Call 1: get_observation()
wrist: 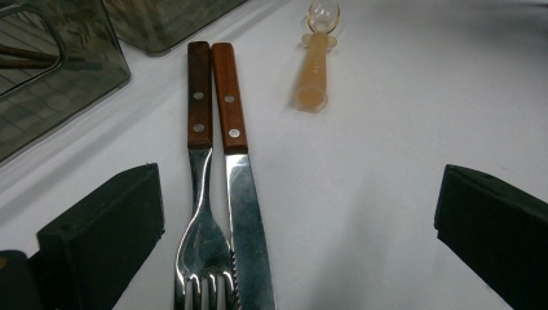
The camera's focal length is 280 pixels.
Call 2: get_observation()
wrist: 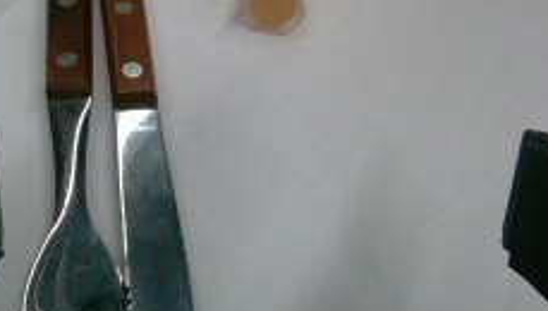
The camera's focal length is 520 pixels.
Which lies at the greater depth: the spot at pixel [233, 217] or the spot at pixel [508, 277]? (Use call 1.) The spot at pixel [233, 217] is further away.
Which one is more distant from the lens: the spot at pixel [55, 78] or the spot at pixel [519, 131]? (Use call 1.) The spot at pixel [519, 131], by depth.
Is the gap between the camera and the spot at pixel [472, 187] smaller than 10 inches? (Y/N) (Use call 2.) Y
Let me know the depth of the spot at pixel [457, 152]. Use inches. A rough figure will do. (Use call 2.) 7 inches from the camera.
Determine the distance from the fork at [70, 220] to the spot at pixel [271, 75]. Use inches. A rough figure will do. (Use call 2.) That's roughly 3 inches.
